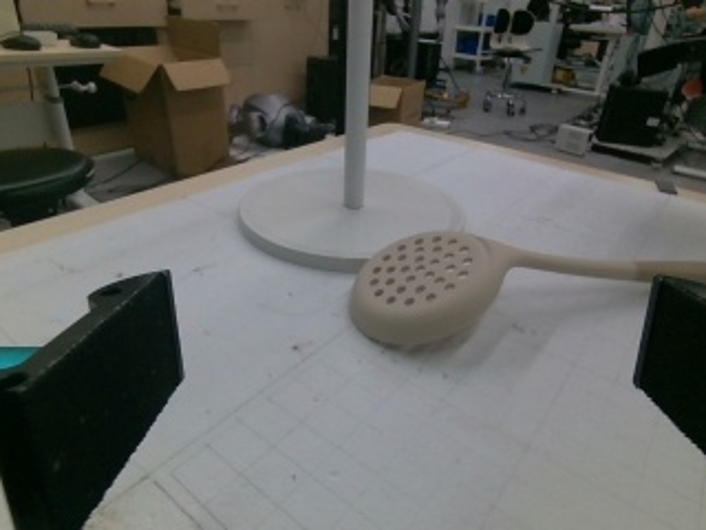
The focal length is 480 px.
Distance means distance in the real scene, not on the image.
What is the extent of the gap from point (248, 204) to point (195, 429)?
0.833 ft

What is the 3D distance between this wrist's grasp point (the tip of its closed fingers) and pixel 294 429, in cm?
14.9

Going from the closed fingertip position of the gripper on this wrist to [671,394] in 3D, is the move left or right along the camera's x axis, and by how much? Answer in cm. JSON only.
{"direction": "right", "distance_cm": 4.9}

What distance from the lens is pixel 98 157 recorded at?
8.056 feet

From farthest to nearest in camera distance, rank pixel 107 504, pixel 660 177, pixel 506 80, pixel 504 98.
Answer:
1. pixel 506 80
2. pixel 504 98
3. pixel 660 177
4. pixel 107 504

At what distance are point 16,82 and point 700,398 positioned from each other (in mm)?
2369

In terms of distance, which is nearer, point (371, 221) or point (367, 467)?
point (367, 467)

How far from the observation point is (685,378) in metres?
0.09

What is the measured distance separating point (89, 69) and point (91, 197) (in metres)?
0.66

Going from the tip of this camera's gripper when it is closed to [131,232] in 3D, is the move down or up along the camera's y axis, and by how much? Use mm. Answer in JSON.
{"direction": "up", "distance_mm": 35}

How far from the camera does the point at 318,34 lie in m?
3.19

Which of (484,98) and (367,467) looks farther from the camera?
(484,98)

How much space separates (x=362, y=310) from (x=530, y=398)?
110 mm

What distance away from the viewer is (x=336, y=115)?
3020 millimetres

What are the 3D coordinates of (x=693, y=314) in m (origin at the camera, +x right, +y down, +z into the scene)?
(0.060, 0.009, 0.083)

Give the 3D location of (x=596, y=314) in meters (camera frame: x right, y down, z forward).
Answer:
(0.173, 0.035, 0.336)

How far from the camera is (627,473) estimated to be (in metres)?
0.22

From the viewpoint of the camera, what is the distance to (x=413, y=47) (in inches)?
134.02

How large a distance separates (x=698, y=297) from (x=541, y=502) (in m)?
0.16

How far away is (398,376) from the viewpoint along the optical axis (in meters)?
0.27

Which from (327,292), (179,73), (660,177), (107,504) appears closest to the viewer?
(107,504)

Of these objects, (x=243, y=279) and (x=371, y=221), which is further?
(x=371, y=221)

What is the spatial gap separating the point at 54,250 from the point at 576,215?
48.3 centimetres

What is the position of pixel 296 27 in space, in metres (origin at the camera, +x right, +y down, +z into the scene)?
(-0.357, -1.512, 3.044)

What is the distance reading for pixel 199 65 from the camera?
6.653 feet

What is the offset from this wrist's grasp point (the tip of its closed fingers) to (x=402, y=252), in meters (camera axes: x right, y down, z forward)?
(0.023, -0.016, 0.219)

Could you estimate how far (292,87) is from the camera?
10.492 ft
